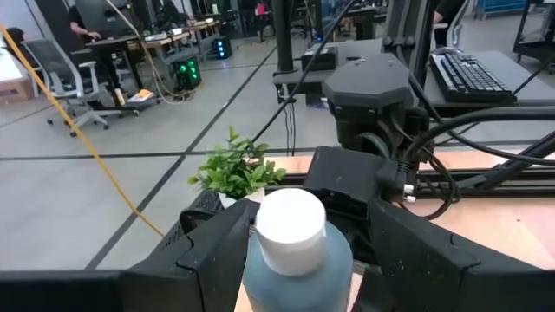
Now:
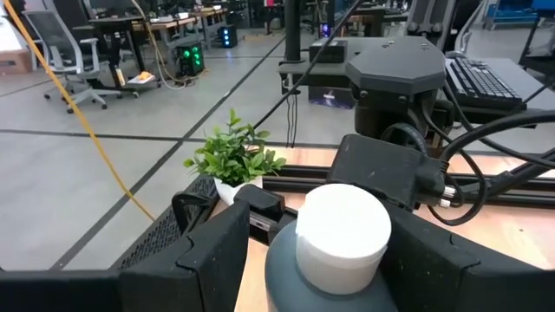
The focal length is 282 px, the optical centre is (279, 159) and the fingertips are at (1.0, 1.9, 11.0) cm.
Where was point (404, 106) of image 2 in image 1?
[374, 117]
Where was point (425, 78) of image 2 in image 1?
[390, 93]
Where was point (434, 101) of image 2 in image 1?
[404, 111]
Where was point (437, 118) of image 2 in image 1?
[412, 124]
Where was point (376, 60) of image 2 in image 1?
[348, 78]
